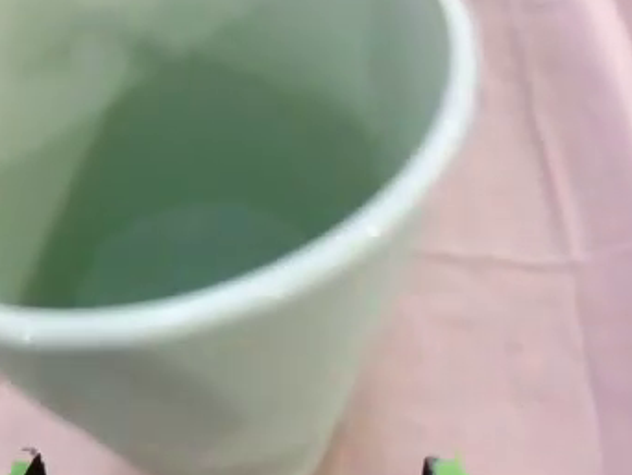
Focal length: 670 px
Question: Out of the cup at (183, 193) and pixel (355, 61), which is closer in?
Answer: Pixel (355, 61).

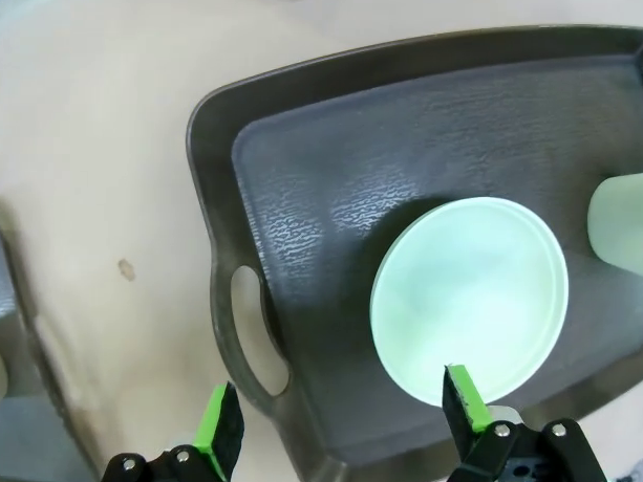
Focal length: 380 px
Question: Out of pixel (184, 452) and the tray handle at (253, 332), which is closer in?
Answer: Pixel (184, 452).

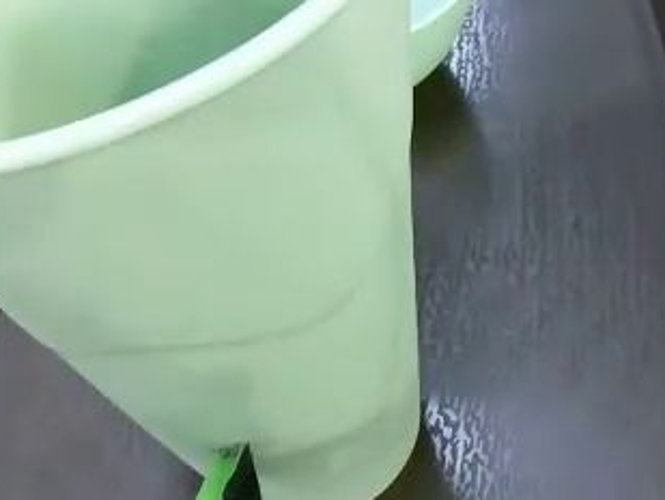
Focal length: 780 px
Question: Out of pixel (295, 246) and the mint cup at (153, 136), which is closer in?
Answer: The mint cup at (153, 136).

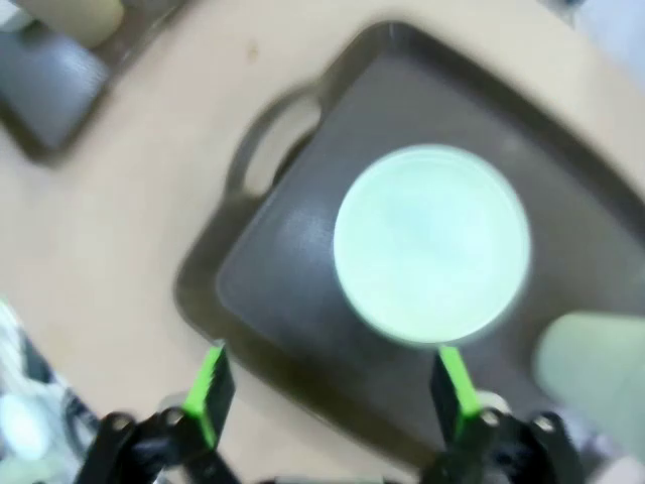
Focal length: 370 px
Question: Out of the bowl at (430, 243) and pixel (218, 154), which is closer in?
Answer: The bowl at (430, 243).

